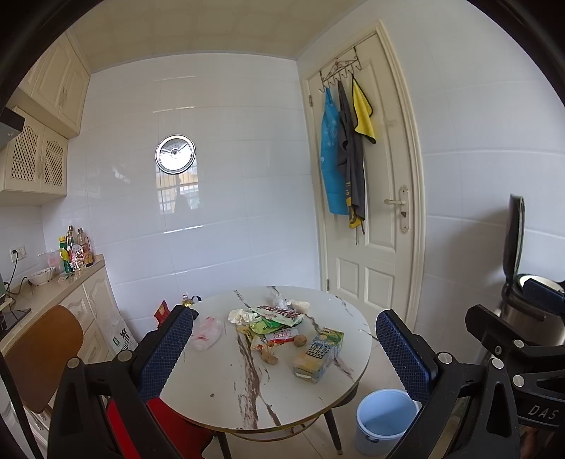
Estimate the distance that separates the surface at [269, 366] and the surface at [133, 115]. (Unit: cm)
The segment joining the surface at [269, 366] and the surface at [133, 115] has a length of 175.1 centimeters.
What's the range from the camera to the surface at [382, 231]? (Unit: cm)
The estimated depth of the surface at [382, 231] from the camera is 130.2 centimeters.
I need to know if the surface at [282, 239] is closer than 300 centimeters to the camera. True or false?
True.
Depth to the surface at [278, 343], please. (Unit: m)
The surface at [278, 343] is at a depth of 0.472 meters.
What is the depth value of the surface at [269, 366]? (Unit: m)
From the viewpoint of this photo, the surface at [269, 366] is 0.399 meters away.
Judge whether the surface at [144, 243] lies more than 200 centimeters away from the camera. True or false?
False.
